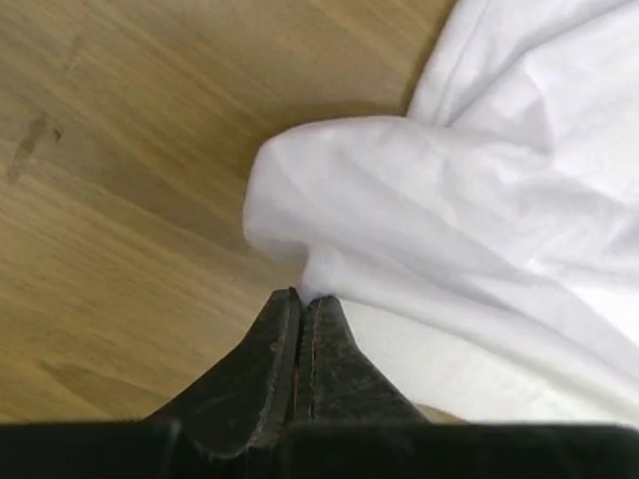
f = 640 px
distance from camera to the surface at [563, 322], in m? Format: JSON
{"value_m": 0.260}
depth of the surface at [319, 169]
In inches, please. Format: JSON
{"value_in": 8.5}
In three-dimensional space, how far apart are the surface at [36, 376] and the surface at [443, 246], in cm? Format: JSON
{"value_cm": 15.2}
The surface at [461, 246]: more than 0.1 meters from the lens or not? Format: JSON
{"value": true}
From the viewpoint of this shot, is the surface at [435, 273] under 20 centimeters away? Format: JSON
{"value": false}
